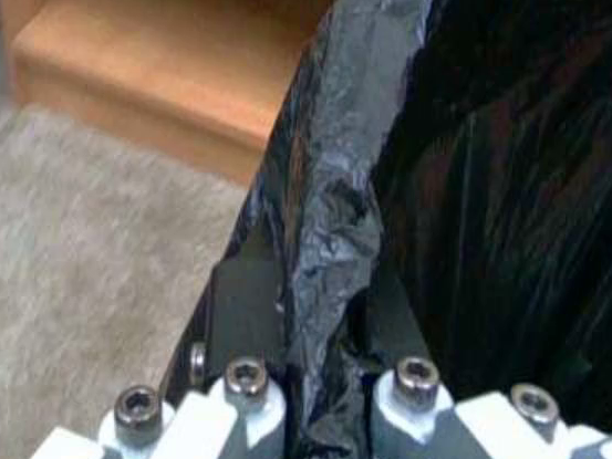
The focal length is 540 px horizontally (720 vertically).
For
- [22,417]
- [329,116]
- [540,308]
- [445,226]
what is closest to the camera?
[329,116]

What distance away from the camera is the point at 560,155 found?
20.8 cm

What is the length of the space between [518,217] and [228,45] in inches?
19.33

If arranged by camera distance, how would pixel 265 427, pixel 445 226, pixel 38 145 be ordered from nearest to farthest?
1. pixel 265 427
2. pixel 445 226
3. pixel 38 145

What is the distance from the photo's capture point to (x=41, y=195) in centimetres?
53.5

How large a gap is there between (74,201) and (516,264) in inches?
17.83

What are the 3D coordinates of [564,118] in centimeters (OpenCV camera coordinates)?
(9.1, -2.9, 20.2)

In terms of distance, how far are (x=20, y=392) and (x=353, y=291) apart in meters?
0.407

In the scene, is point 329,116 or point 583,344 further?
point 583,344

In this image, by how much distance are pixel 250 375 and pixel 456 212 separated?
0.437 ft

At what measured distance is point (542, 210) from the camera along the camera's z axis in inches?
8.54

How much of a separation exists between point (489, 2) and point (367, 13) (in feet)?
0.189

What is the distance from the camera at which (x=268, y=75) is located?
2.063 ft

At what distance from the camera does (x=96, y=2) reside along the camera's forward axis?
63.2 cm

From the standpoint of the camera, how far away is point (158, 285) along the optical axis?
50.8 cm

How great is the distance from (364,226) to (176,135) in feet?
1.696

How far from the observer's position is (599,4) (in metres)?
0.181

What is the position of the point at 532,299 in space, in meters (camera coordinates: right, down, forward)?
(0.091, 0.022, 0.231)

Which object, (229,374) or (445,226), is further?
(445,226)

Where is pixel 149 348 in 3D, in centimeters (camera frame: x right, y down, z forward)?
(-14.0, 8.0, 46.9)

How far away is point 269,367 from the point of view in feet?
0.312

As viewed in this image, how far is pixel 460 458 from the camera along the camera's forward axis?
0.079 metres
